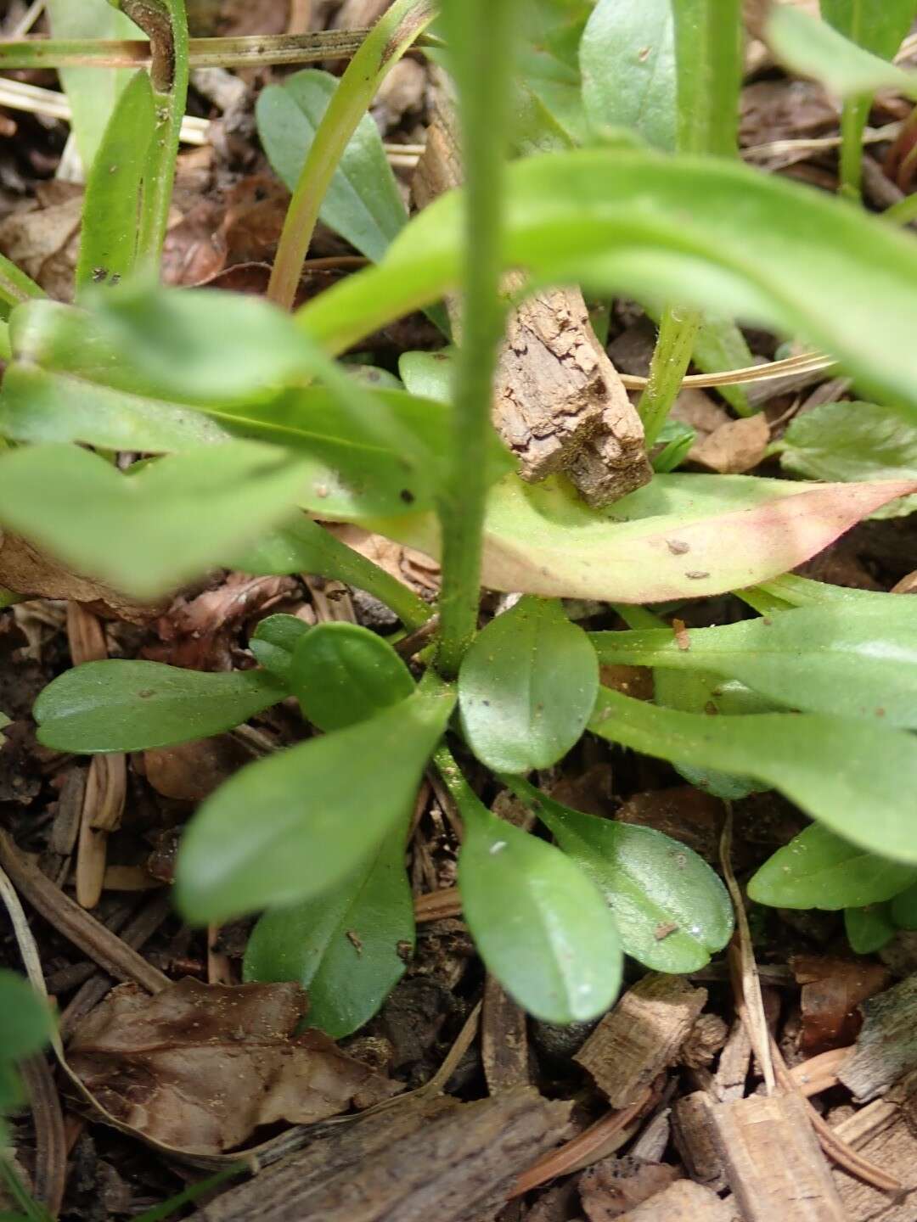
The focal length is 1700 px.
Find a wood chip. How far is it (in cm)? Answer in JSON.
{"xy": [641, 1036], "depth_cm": 15.3}
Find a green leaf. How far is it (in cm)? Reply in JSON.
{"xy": [306, 813], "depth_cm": 12.0}
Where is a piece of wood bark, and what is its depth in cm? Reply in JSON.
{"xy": [548, 368], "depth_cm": 16.0}
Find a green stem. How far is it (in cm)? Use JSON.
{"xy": [667, 368], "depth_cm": 16.2}
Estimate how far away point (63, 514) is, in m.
0.11
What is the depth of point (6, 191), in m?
0.20
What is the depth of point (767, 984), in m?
0.16
